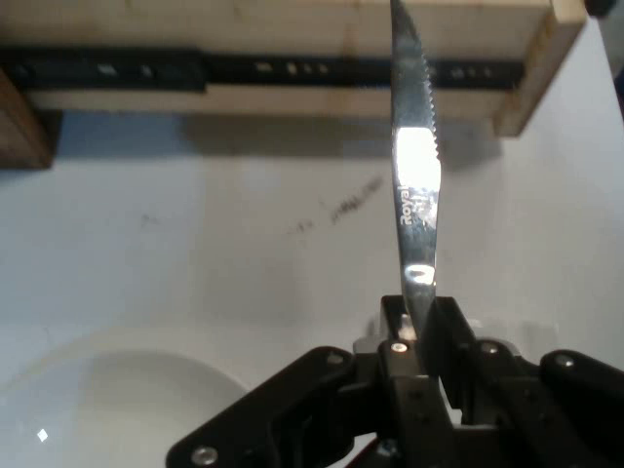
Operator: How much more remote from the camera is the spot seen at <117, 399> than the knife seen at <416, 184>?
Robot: Around 13.4cm.
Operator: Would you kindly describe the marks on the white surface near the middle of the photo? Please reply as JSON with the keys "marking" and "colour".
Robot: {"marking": "smudges or scuffs", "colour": "dark"}
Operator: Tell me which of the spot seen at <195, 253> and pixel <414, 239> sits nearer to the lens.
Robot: Pixel <414, 239>.
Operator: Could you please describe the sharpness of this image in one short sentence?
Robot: The image is somewhat soft and slightly blurry overall.
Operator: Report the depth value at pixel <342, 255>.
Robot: Around 36.8cm.
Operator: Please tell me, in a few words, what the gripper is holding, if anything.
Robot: A metal knife
